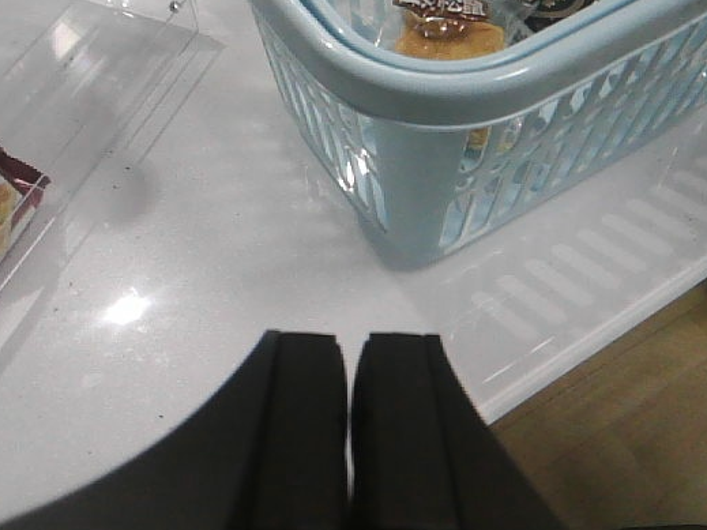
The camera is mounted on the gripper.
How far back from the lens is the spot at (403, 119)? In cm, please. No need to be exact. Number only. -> 22
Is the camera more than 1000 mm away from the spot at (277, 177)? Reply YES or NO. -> NO
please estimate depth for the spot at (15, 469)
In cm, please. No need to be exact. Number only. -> 34
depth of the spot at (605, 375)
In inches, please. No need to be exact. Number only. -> 43
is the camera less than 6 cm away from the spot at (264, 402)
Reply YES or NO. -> NO
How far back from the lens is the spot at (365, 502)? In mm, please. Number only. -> 76
